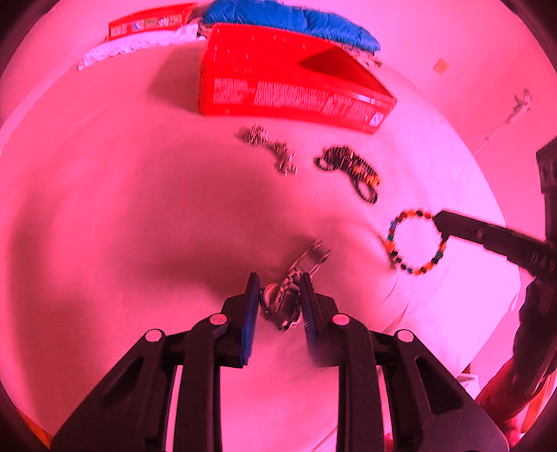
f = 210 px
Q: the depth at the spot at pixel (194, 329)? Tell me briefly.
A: I'd say 0.072 meters.
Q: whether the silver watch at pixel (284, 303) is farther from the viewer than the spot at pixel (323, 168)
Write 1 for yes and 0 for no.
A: 0
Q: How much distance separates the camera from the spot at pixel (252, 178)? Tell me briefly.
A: The spot at pixel (252, 178) sits about 0.183 meters away.
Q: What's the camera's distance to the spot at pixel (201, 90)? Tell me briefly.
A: Roughly 0.178 meters from the viewpoint.
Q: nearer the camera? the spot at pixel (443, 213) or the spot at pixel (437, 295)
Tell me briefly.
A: That's the spot at pixel (443, 213).
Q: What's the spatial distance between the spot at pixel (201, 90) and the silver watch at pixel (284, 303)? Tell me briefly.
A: Around 0.214 meters, point to point.
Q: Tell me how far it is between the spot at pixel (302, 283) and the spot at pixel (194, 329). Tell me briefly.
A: Straight line: 0.062 meters.
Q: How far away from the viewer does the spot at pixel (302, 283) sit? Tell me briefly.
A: The camera is 0.113 meters from the spot at pixel (302, 283).
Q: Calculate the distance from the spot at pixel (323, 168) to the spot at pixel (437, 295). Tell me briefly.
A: The distance is about 0.193 meters.
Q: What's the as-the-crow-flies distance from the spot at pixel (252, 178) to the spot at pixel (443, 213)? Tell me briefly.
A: It comes to 0.161 meters.
